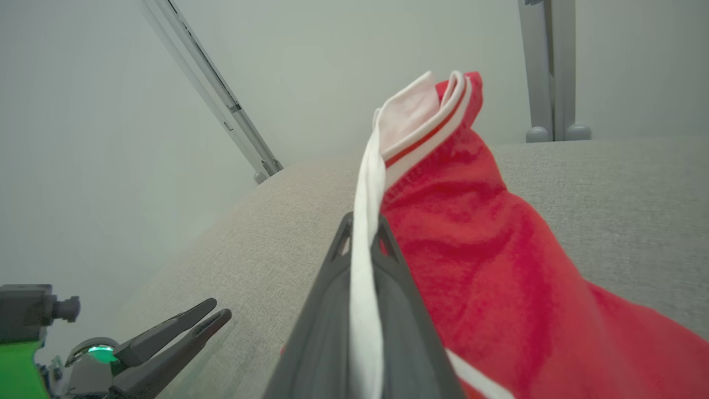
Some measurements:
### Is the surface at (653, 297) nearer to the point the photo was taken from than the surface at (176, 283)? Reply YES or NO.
YES

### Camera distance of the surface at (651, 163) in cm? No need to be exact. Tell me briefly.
Around 22 cm.

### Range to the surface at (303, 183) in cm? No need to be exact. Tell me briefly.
47 cm or so.

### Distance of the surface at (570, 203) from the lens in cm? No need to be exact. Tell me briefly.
It's roughly 21 cm from the lens.

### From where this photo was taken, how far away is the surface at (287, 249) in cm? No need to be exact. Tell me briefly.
Roughly 33 cm.

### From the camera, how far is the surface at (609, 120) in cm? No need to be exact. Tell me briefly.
It's about 47 cm away.

